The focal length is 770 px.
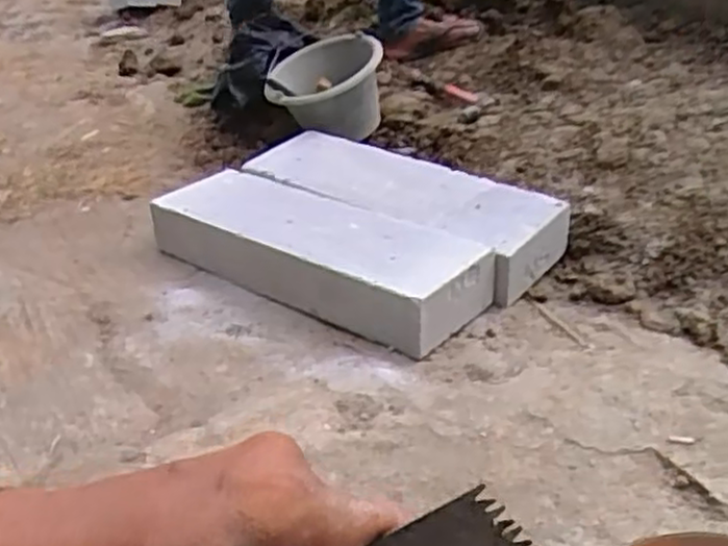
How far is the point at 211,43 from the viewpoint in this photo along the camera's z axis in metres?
2.168

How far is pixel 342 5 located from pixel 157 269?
1.182m

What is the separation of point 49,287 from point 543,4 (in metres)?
1.334

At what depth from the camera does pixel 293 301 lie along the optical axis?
46.73 inches

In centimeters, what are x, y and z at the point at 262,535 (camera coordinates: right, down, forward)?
(-2.9, 7.6, 22.4)

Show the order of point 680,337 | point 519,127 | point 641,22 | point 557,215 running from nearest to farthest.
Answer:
point 680,337
point 557,215
point 519,127
point 641,22

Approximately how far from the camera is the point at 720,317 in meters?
1.118

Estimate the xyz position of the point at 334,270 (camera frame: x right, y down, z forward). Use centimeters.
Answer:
(-4.2, -0.4, 111.4)

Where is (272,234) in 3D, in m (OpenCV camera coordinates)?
(-0.145, -0.060, 1.215)

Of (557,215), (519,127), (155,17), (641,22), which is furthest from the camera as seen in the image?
(155,17)

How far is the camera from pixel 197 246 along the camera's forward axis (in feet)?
4.277

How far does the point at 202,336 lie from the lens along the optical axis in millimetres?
1143

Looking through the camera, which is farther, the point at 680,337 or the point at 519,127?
the point at 519,127

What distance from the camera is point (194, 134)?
1.804 meters

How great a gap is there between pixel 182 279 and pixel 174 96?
2.779 ft

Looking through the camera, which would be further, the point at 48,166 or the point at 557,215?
the point at 48,166

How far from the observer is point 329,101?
1585 mm

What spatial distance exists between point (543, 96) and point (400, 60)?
45.4 centimetres

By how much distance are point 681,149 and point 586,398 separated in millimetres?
587

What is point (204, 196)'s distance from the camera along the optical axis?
1.359m

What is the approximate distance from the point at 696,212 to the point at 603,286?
0.198 metres

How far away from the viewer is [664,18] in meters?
1.745
